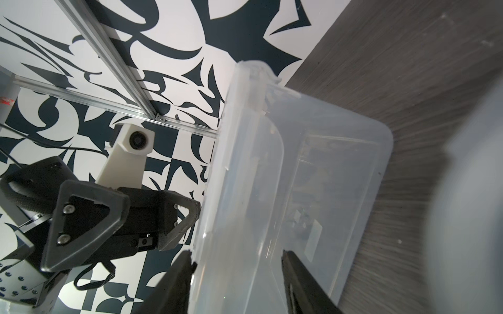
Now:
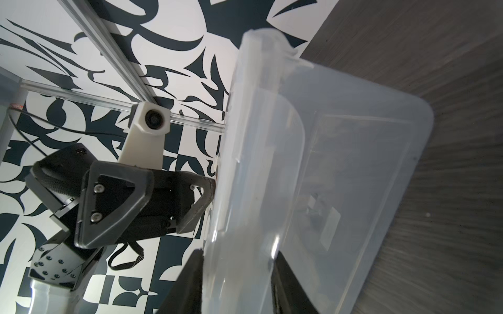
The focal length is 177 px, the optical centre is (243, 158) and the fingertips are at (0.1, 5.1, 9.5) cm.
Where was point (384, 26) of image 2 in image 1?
[367, 59]
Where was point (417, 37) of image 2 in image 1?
[394, 74]
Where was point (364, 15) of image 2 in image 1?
[351, 45]
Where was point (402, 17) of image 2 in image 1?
[381, 54]
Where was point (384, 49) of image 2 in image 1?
[366, 80]
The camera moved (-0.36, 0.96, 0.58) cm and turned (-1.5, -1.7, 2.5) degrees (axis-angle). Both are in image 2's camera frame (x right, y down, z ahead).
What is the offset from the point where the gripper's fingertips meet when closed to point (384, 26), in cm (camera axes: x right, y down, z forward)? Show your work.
In image 1: (367, 59)
Lens distortion: small, but non-square pixels can throw off triangulation
Depth by eye ≈ 13.9 cm
Right of the camera ≈ 11.2 cm
Down from the camera ≈ -9.7 cm
From the fingertips = (right, down, depth) − fingertips = (11.2, -9.7, 13.9) − (0.1, 5.1, 9.5) = (11.1, -14.8, 4.4) cm
Would closing now pinch that exact spot? no
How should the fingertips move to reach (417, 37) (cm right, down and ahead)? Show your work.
In image 1: (394, 74)
Lens distortion: small
With the camera's turn undone = (394, 74) rotated by (1.5, 1.7, -2.5) degrees = (401, 59)
Disparity in y = 59 − 37 = 22 px
Pixels from centre = 59 − 158 = -99 px
Depth = (focal length × move down − pixels from centre × move ahead) ÷ disparity = (177 × 0.96 − (-99) × 0.58) ÷ 22 = (169.92 − (-57.42)) ÷ 22 = 227.34 ÷ 22 = 10.3 cm
Right of the camera ≈ 10.3 cm
Down from the camera ≈ -6.6 cm
From the fingertips = (right, down, depth) − fingertips = (10.3, -6.6, 10.3) − (0.1, 5.1, 9.5) = (10.2, -11.7, 0.8) cm
Would closing now pinch that exact spot? no
